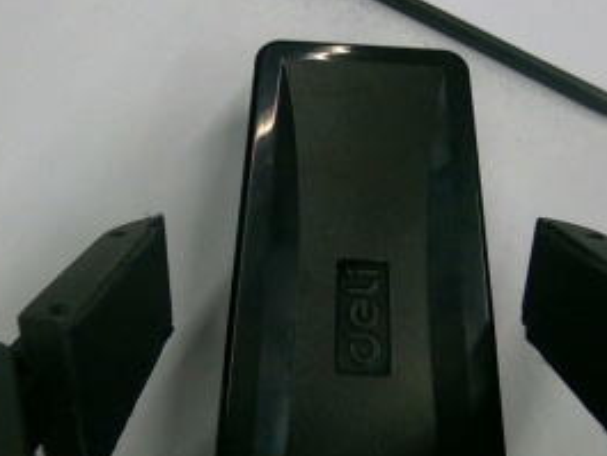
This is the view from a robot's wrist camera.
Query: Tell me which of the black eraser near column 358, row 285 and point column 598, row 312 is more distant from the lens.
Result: the black eraser near column 358, row 285
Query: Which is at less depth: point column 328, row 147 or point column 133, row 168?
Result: point column 328, row 147
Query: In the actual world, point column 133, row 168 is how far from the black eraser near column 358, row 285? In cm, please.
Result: 7.5 centimetres
